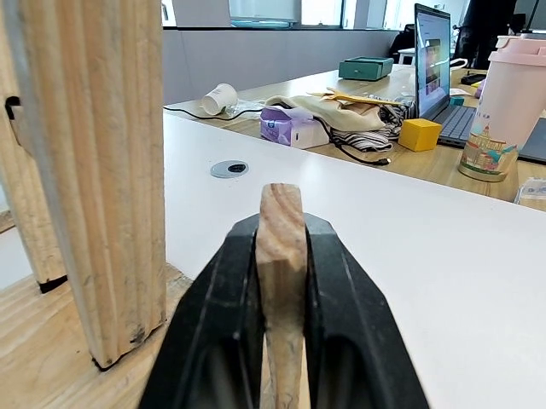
the point at (247, 232) depth estimate - 76 millimeters
closer: the point at (130, 239) or the point at (147, 37) - the point at (147, 37)
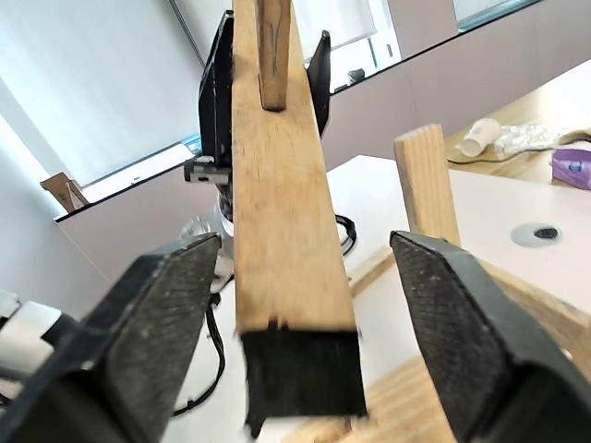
the point at (270, 305) depth estimate - 91 millimeters
closer: the point at (333, 381) or the point at (278, 139) - the point at (333, 381)
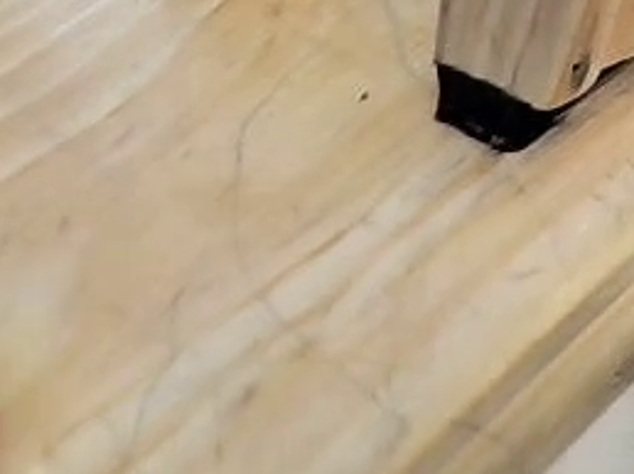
the point at (490, 35) depth estimate - 98 millimeters
